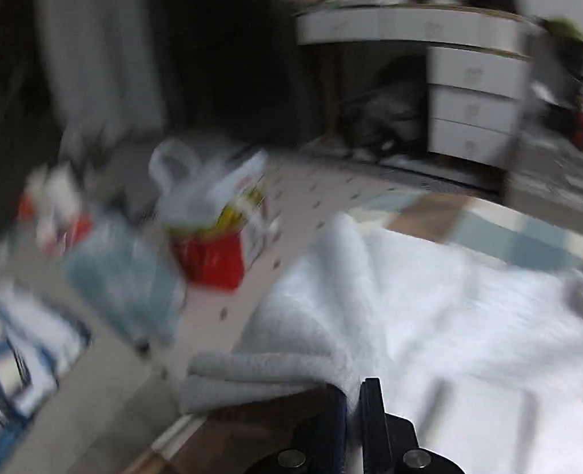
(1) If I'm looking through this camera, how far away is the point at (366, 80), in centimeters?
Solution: About 171.5 cm.
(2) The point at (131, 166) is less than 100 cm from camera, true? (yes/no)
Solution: No.
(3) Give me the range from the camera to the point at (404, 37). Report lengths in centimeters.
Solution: Approximately 112.4 cm.
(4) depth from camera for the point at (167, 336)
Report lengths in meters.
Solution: It's 0.823 m away.
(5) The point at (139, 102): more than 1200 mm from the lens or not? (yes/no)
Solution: Yes.
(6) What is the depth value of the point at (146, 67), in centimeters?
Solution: 216.2 cm.
